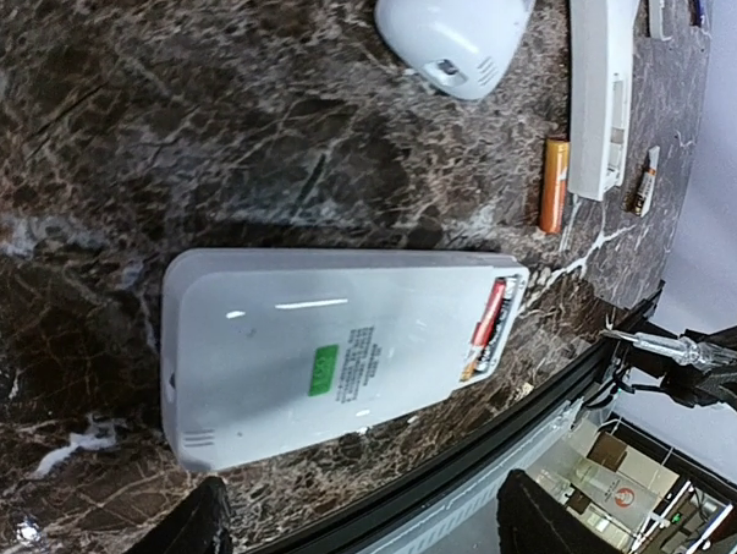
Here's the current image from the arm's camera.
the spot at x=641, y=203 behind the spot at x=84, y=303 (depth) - 8.4 in
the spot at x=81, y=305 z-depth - 2.9 in
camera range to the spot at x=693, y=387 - 14.9 in
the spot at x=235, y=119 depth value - 3.2 in
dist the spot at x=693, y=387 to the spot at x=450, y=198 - 17.9 in
